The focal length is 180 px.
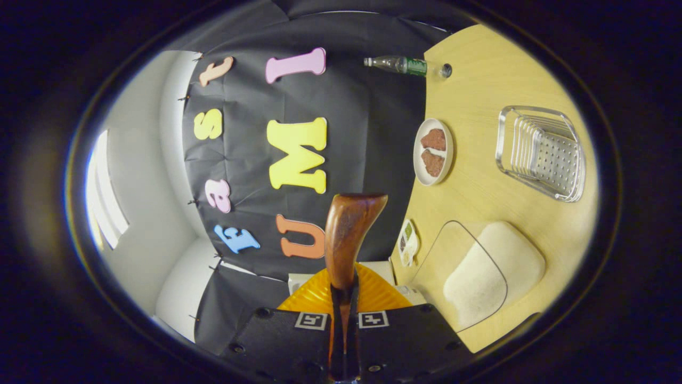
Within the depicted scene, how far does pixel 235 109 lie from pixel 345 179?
712 millimetres

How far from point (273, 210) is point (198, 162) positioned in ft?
2.230

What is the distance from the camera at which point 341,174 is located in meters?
0.721

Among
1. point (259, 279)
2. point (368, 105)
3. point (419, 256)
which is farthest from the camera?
point (259, 279)

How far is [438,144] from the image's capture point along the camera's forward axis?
1.274ft

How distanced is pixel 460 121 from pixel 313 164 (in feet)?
1.953

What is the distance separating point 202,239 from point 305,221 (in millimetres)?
1037

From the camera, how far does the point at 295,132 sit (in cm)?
67.5

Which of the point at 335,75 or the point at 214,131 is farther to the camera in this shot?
the point at 214,131

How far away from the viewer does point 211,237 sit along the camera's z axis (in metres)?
0.942

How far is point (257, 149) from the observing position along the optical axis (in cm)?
73.7

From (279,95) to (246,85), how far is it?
23.5 cm

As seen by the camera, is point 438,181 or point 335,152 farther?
point 335,152

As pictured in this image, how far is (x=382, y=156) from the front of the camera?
658mm

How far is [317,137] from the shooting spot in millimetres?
671

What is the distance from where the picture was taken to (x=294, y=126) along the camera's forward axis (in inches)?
26.12

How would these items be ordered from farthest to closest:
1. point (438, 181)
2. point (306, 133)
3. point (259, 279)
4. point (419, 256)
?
point (259, 279), point (306, 133), point (419, 256), point (438, 181)

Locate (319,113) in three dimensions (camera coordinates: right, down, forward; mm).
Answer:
(-96, -372, 617)

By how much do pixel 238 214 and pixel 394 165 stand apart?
892 millimetres

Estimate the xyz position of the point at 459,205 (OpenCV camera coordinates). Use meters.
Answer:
(0.258, 0.026, 0.317)

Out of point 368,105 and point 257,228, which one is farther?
point 257,228

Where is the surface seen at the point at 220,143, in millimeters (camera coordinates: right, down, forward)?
(-693, -334, 739)

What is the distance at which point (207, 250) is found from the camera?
1.024 metres
